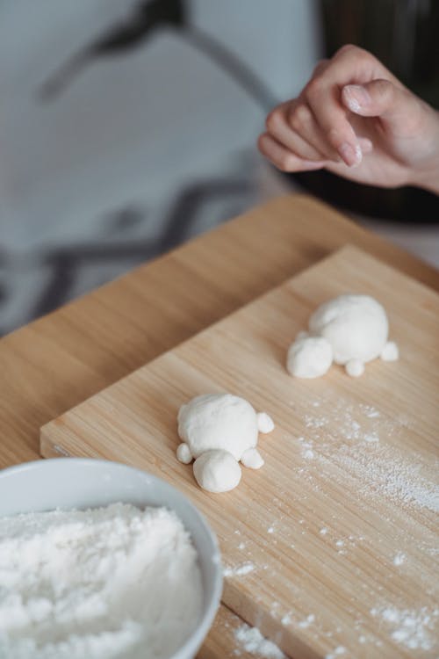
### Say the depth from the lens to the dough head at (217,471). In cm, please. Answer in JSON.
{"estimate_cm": 71.9}

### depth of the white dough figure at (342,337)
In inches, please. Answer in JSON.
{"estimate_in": 31.8}

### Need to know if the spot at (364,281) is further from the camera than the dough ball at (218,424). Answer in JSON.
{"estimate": true}

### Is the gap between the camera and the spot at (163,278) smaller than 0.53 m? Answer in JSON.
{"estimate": false}

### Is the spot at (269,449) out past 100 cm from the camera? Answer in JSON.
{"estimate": false}

